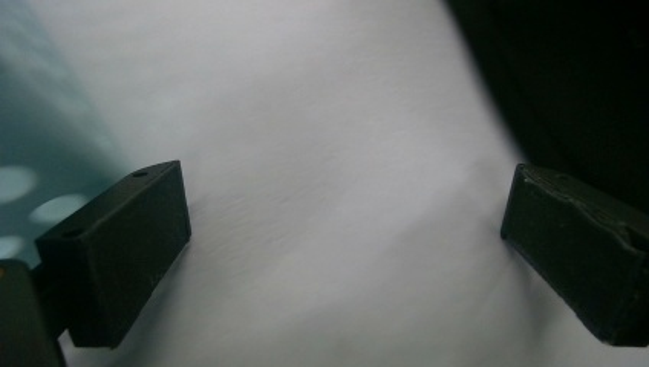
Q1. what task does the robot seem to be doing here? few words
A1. unclear, open gripper over a whitish surface

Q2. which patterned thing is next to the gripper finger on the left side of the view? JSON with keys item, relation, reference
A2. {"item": "teal material with pale spots", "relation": "next to", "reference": "left gripper finger"}

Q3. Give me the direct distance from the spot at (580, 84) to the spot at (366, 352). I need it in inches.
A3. about 4.8in

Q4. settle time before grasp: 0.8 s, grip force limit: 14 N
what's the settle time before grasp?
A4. 0.8 s

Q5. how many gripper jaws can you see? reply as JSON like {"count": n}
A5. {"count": 2}

